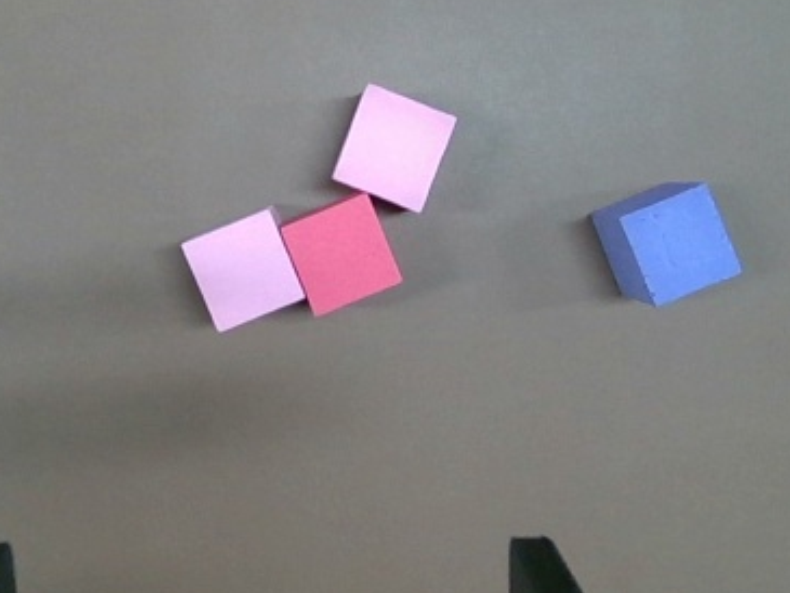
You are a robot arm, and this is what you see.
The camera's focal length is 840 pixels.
Which has less clearance from the photo's top edge, the pink block at (399,135) or the purple block at (665,236)?
A. the purple block B. the pink block
B. the pink block

In a pixel editor, which arrow, left or right, would you hold to drag a marker placed on the purple block at (665,236) over to the red block at (338,243)?
A. left B. right
A. left

Compared with the pink block at (399,135), does the red block at (338,243) have more room between it and the photo's top edge?
A. yes B. no
A. yes

